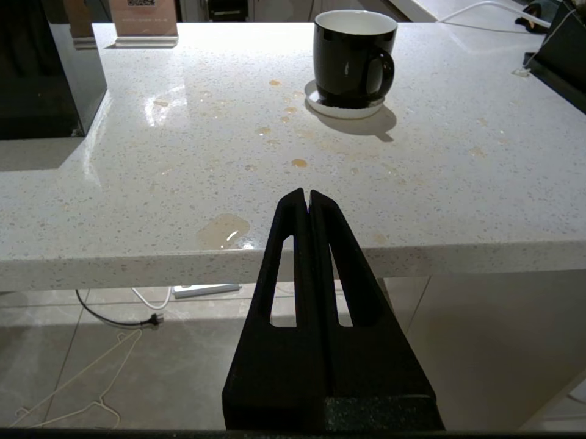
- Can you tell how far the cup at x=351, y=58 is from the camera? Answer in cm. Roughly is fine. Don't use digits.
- forty-four centimetres
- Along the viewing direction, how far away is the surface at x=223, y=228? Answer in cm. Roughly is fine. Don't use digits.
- thirty-three centimetres
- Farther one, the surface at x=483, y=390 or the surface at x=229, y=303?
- the surface at x=229, y=303
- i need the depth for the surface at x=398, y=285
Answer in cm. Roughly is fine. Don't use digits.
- one hundred eleven centimetres
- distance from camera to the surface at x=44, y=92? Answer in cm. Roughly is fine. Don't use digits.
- thirty-nine centimetres
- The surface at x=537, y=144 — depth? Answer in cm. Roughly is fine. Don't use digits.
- forty-six centimetres
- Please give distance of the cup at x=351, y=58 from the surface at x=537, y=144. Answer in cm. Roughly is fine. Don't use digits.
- twenty-three centimetres
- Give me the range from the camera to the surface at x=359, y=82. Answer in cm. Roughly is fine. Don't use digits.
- forty-six centimetres
